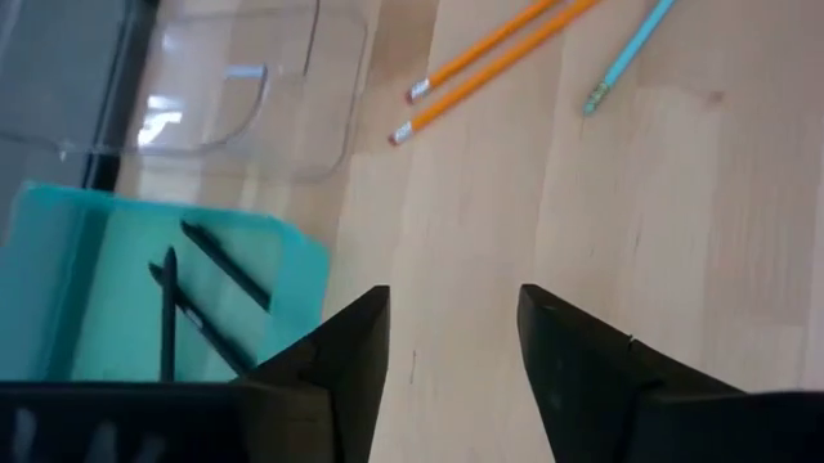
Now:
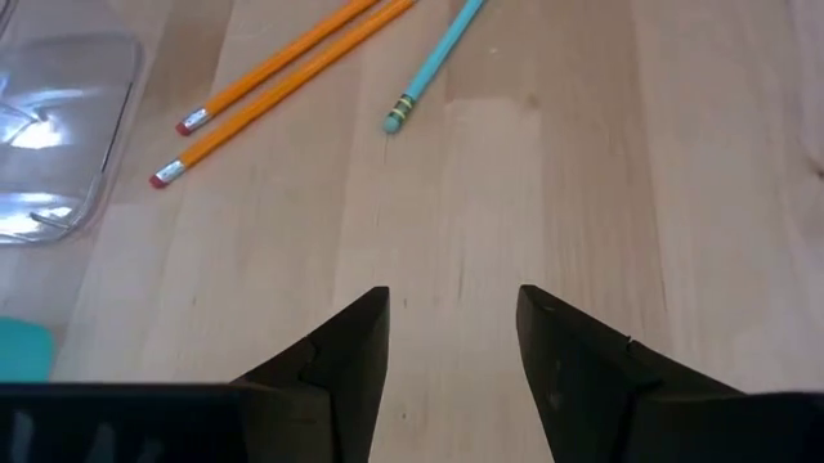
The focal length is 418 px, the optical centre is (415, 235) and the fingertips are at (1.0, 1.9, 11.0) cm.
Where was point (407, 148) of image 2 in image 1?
[600, 129]
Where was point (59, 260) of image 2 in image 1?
[320, 192]
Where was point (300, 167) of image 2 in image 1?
[508, 139]
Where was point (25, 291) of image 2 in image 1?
[298, 213]
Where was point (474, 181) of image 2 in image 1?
[656, 163]
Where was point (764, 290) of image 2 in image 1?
out of view
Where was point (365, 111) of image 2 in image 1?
[563, 93]
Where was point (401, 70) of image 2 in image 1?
[598, 57]
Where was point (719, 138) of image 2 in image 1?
out of view
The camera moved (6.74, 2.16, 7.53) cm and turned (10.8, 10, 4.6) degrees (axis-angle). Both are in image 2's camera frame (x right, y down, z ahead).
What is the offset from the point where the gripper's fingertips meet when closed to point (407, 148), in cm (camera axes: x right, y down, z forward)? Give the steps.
Same point in image 1: (600, 129)
Lens distortion: small
Corrected for the turn = (600, 129) rotated by (-10.8, -10, -4.6) degrees = (509, 203)
Shift in x = 509 - 407 = 102 px
Pixels from centre = 509 - 415 = 94 px
Depth = (focal length · move right - pixels from centre · move ahead) / shift = (418 · 6.74 - 94 · 7.53) / 102 = (2817.32 - 707.82) / 102 = 2109.5 / 102 = 20.7 cm
Right of the camera = (x - centre x) · depth / focal length = (407 - 415) · 20.7 / 418 = -0.4 cm
Down from the camera = (y - centre y) · depth / focal length = (148 - 235) · 20.7 / 418 = -4.3 cm
From the fingertips = (right, down, depth) - fingertips = (-0.4, -4.3, 20.7) - (1.0, 1.9, 11.0) = (-1.4, -6.2, 9.7) cm
Is that point where the fingertips would close? no
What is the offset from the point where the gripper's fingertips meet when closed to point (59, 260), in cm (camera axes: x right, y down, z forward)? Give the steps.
Same point in image 1: (320, 192)
Lens distortion: small
Corrected for the turn = (320, 192) rotated by (-10.8, -10, -4.6) degrees = (239, 282)
Shift in x = 239 - 59 = 180 px
Pixels from centre = 239 - 415 = -176 px
Depth = (focal length · move right - pixels from centre · move ahead) / shift = (418 · 6.74 - (-176) · 7.53) / 180 = (2817.32 - (-1325.28)) / 180 = 4142.6 / 180 = 23.0 cm
Right of the camera ≈ -19.8 cm
Down from the camera ≈ 1.4 cm
From the fingertips = (right, down, depth) - fingertips = (-19.8, 1.4, 23.0) - (1.0, 1.9, 11.0) = (-20.8, -0.5, 12.0) cm
Is that point where the fingertips would close? no
